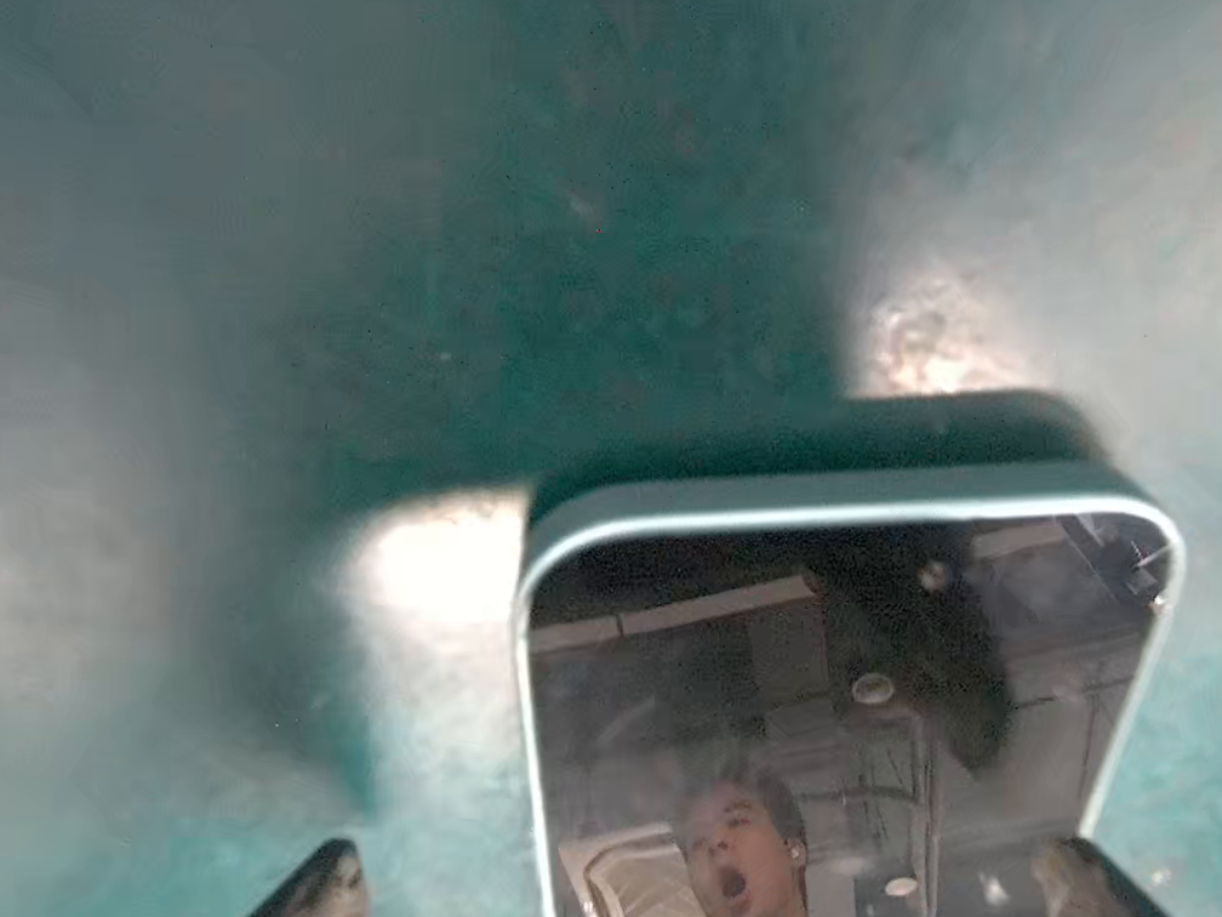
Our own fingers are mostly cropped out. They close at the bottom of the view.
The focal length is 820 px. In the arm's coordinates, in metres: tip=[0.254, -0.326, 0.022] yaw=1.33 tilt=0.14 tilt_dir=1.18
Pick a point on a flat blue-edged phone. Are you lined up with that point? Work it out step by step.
Flat blue-edged phone: pixel (835, 739)
Spot straight below the gripper: (678, 815)
Gap right in the image ≈ 0.019 m
Gap up in the image ≈ 0.011 m
Image right, in the arm's axes = (cos(yaw), sin(yaw)) = (cos(1.33), sin(1.33)) = (0.238, 0.971)
Image up, in the arm's axes = (-sin(yaw), cos(yaw)) = (-0.971, 0.238)
Move = gap right * image right + gap up * image up = 0.019 * (0.238, 0.971) + 0.011 * (-0.971, 0.238) = (-0.006, 0.021) m
New position = tip + move = (0.254, -0.326) + (-0.006, 0.021) = (0.248, -0.305) m
Distance to move = sqrt((-0.006)^2 + 0.021^2) = 0.022 m
Lined up (within 0.02 m)? 0.022 >= 0.02, so no
